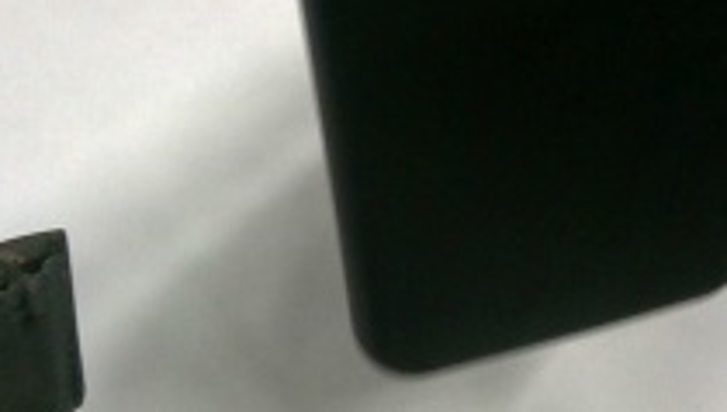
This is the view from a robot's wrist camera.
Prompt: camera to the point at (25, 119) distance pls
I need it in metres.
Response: 0.241 metres

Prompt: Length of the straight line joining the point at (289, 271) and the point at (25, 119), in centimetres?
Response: 10.3 centimetres

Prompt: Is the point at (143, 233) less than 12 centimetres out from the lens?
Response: no

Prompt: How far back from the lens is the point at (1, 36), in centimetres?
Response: 26.5 centimetres

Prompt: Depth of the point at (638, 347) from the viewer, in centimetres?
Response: 20.7 centimetres

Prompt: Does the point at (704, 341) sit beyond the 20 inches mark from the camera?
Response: no

